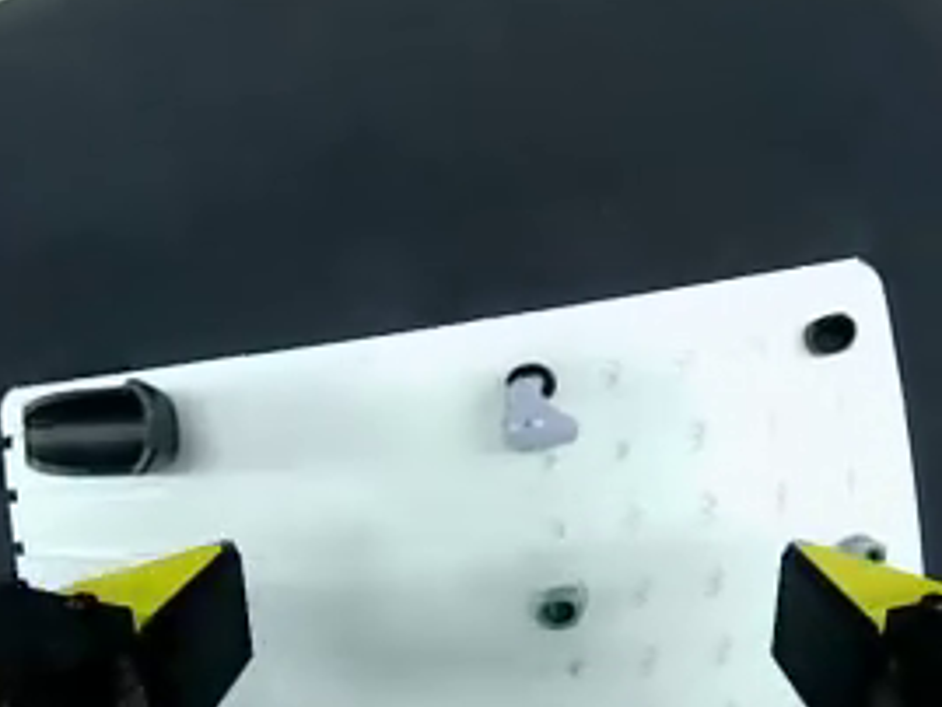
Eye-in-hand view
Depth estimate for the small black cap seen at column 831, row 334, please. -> about 0.184 metres
